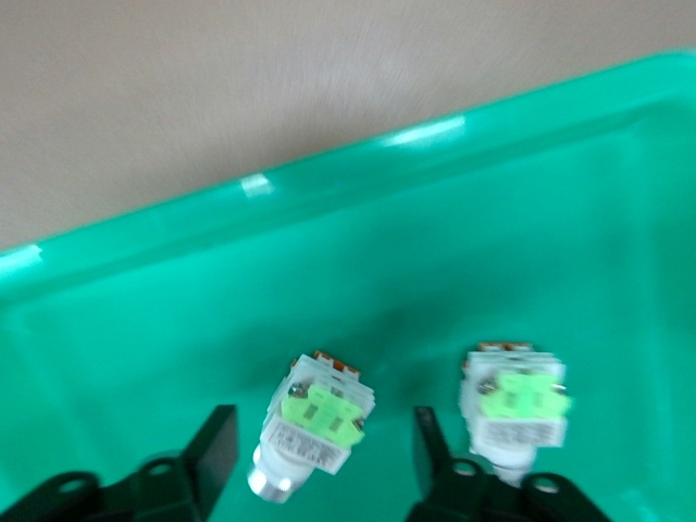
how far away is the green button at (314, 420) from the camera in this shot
6.4in
